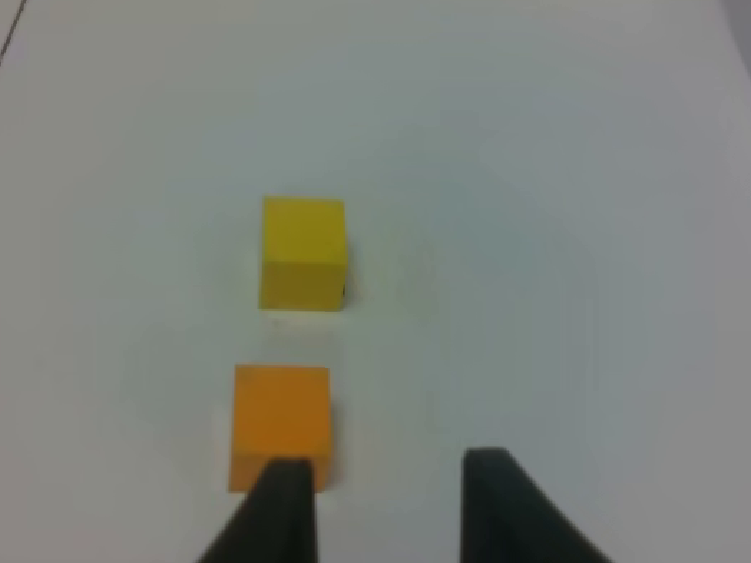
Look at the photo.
Along the image's vertical axis, the yellow cube near column 304, row 252 is displaced from the orange cube near column 281, row 424 in this direction: up.
Side of the orange cube near column 281, row 424 the gripper is on (as seen in the image): right
In image coordinates, the yellow cube near column 304, row 252 lies on the following side of the gripper: left.
